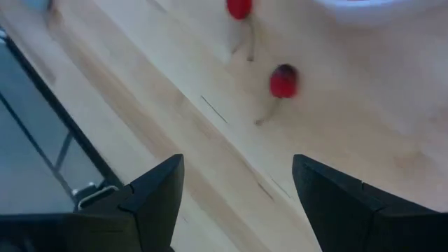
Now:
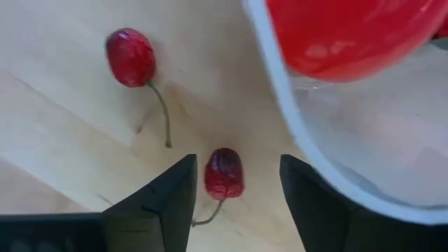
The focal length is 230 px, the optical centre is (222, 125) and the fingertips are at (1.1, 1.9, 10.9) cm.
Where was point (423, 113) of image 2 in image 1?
out of view
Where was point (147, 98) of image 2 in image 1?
[243, 30]
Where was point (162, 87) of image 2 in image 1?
[253, 21]
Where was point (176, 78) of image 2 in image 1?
[262, 16]
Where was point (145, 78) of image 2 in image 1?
[245, 14]
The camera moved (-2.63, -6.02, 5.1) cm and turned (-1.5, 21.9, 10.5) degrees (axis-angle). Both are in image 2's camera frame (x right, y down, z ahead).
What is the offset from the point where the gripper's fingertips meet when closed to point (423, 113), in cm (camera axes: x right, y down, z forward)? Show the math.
In image 1: out of view, so can't triangulate
Depth by eye ≈ 10.8 cm
Right of the camera ≈ 9.6 cm
Down from the camera ≈ -0.5 cm
Offset = (right, down, depth) − fingertips = (9.6, -0.5, 10.8) − (1.1, 1.9, 10.9) = (8.5, -2.4, -0.1) cm
Between the fingers? no
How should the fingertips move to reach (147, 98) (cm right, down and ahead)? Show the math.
In image 1: (243, 30)
Lens distortion: small
Corrected for the turn = (243, 30) rotated by (1.5, -21.9, -10.5) degrees = (133, 23)
Parallax in y = 23 − 98 = -75 px
Pixels from centre = 23 − 125 = -102 px
Depth = (focal length × move down − pixels from centre × move ahead) / parallax = (230 × (-6.02) − (-102) × 5.1) / (-75) = (-1384.6 − (-520.2)) / (-75) = -864.4 / (-75) = 11.5 cm
Right of the camera = (x − centre x) × depth / focal length = (147 − 222) × 11.5 / 230 = -3.8 cm
Down from the camera = (y − centre y) × depth / focal length = (98 − 125) × 11.5 / 230 = -1.4 cm
Offset = (right, down, depth) − fingertips = (-3.8, -1.4, 11.5) − (1.1, 1.9, 10.9) = (-4.9, -3.3, 0.6) cm
Between the fingers? no
